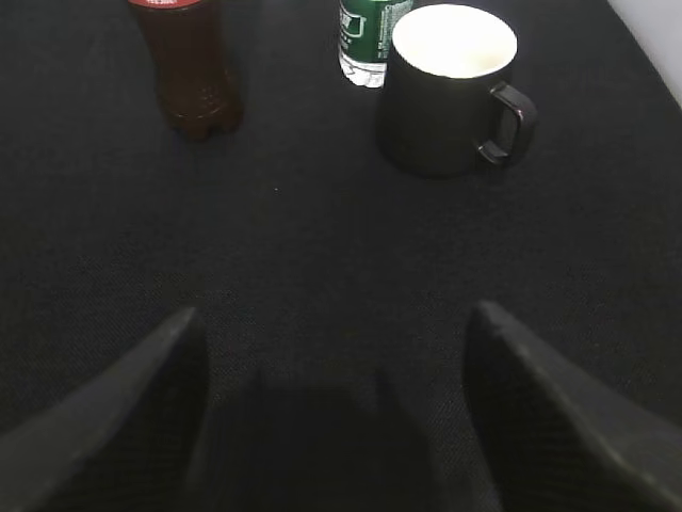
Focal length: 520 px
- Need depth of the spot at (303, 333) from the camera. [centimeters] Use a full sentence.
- The camera sees the spot at (303, 333) at a depth of 31.2 centimeters.
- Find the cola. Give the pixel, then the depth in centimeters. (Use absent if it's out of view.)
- (193, 64), 35.0 centimeters
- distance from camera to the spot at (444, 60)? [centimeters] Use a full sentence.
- The camera is separated from the spot at (444, 60) by 34.0 centimeters.
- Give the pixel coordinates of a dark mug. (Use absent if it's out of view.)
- (442, 90)
